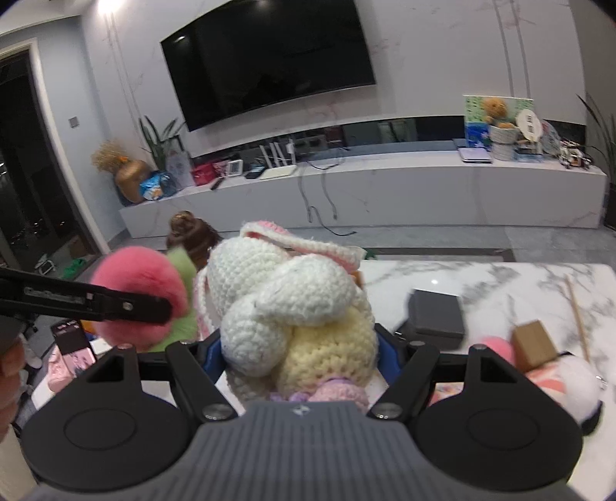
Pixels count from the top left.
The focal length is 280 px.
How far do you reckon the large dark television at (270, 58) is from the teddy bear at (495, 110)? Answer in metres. Approx. 1.14m.
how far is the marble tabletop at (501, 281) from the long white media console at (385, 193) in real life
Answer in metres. Approx. 0.98m.
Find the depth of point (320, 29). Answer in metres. Approx. 1.05m.
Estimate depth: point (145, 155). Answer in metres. Approx. 2.01m.
